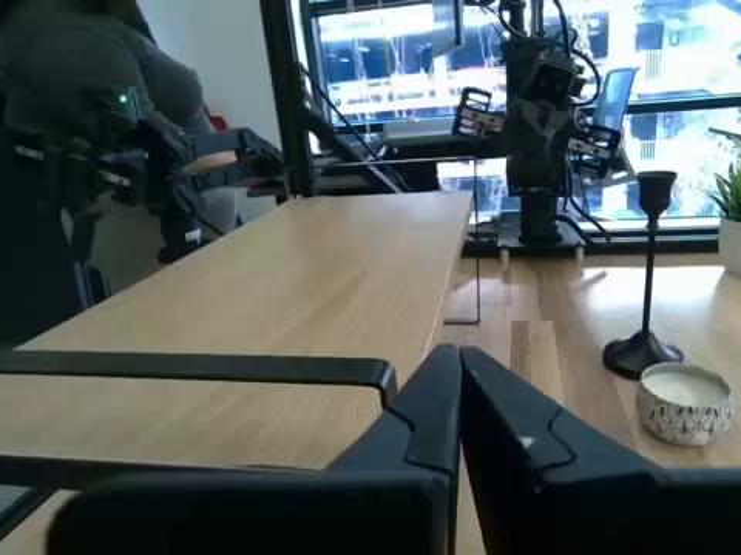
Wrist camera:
Question: Sorting detections by x ascending, would the patterned bowl located at 683,393 come before or after an object sitting exactly at the image centre?
Answer: after

Question: Moving the patterned bowl located at 683,393 away from the photo's centre by pulling: which side is the puller on, right or left?
Answer: right

Question: If I poke the candle holder located at 639,352 on its left side, will it slide toward the centre of the photo?
Answer: no

